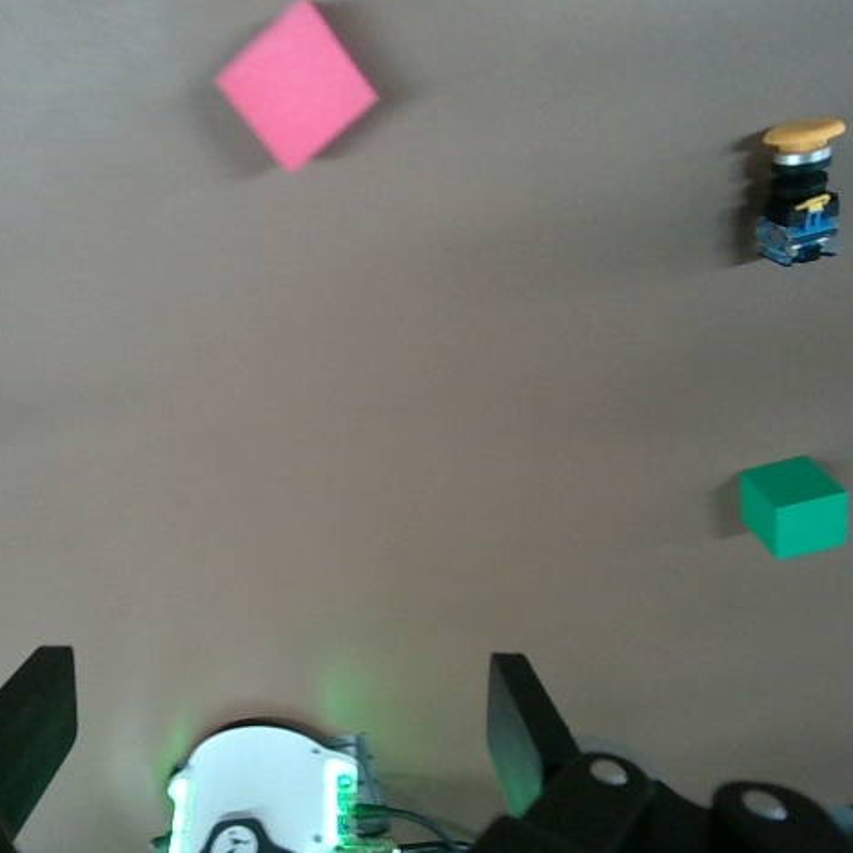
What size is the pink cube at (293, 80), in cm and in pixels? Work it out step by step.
True size ≈ 6.1 cm
Opposite edges: (258, 36), (337, 135)
Size in pixels = √((337 - 258)² + (135 - 36)²) = 127 px
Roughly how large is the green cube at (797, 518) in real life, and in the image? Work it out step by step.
True size ≈ 6.7 cm
Opposite edges: (784, 462), (805, 552)
Size in pixels = √((805 - 784)² + (552 - 462)²) = 92 px
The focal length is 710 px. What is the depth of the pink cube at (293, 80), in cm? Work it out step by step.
Distance = focal length × true size / size in pixels = 710 × 6.1 / 127 = 34.1 cm
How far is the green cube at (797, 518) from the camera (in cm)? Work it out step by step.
Distance = focal length × true size / size in pixels = 710 × 6.7 / 92 = 51.7 cm
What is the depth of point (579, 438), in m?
0.521
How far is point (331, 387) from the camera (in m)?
0.500
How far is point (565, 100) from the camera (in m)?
0.413
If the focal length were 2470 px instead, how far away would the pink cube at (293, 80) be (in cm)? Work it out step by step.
Distance = focal length × true size / size in pixels = 2470 × 6.1 / 127 = 118.6 cm
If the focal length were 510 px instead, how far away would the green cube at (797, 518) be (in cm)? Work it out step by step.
Distance = focal length × true size / size in pixels = 510 × 6.7 / 92 = 37.1 cm
